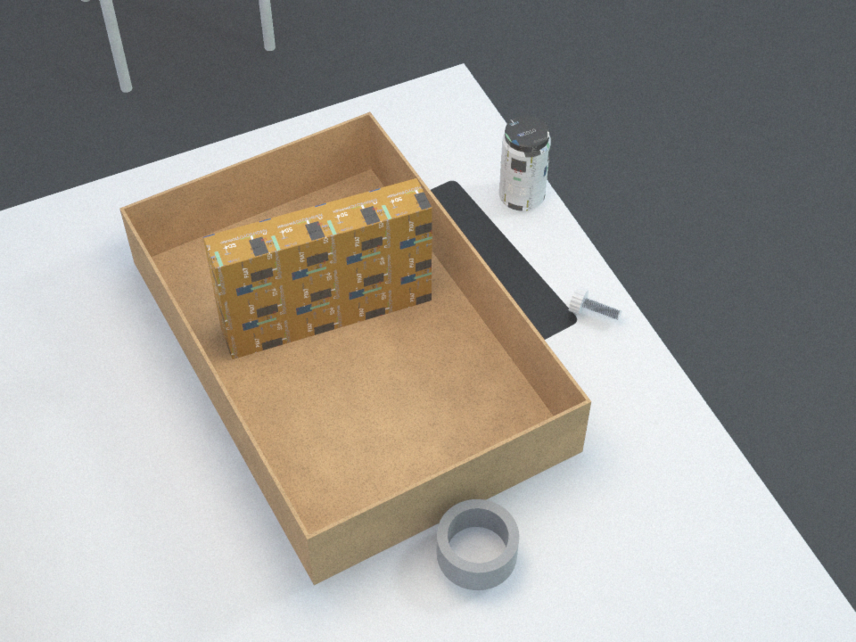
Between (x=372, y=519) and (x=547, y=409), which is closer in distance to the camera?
(x=372, y=519)

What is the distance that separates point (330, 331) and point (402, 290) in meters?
0.119

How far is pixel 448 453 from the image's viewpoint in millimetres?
1791

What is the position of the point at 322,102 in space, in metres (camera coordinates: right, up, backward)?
(-0.262, 0.543, -3.335)

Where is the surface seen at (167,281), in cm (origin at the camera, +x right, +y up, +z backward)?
(-38.2, 5.8, -196.9)

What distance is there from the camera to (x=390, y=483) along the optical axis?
1763mm

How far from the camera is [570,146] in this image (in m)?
3.243

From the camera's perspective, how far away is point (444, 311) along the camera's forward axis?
6.352ft

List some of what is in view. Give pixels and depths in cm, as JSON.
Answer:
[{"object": "box", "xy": [322, 267], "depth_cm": 180.1}]

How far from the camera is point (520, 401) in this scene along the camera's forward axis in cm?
184.2

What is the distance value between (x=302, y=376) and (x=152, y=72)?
176.5cm

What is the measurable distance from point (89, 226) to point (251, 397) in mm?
414

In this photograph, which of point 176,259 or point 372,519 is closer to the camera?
point 372,519

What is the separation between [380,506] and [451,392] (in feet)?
0.922

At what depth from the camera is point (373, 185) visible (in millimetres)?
2086

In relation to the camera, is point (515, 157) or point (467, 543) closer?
point (467, 543)

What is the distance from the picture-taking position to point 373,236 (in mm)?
1790

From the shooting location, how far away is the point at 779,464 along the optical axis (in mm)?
2703
